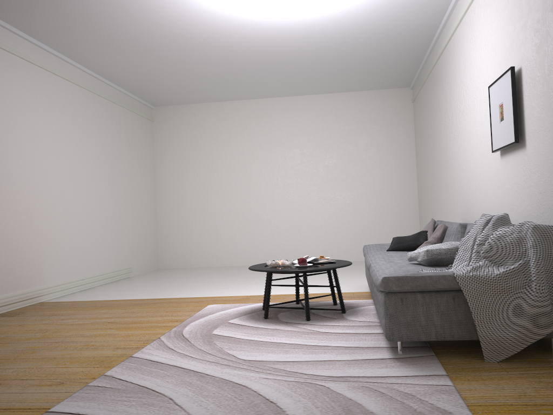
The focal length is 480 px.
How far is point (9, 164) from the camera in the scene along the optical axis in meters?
5.36

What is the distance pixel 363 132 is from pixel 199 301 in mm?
5089

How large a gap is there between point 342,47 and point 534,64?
3.72 meters

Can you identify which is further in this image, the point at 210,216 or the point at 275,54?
the point at 210,216

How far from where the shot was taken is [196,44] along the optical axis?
6.29m

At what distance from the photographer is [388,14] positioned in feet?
18.5

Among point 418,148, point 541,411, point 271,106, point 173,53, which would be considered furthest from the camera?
point 271,106

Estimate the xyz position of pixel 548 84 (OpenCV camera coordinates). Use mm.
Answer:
(1641, -805, 3106)

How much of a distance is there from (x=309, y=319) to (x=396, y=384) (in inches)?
63.4

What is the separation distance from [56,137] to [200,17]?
99.9 inches

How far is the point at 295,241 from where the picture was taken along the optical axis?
9165mm

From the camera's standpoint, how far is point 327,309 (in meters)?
4.25

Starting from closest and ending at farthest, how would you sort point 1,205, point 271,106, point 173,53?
point 1,205 → point 173,53 → point 271,106

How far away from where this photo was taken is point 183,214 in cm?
941

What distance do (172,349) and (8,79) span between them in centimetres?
403

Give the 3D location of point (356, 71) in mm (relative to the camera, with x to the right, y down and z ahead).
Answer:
(997, -2229, 7823)

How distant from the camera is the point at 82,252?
22.2 feet

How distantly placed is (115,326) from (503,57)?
4.00 m

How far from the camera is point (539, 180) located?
333 cm

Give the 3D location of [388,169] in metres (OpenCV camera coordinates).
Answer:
(1.75, -0.73, 9.00)

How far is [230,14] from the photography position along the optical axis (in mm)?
5414

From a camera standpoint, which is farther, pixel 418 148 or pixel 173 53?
pixel 418 148

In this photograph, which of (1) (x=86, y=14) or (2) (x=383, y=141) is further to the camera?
(2) (x=383, y=141)
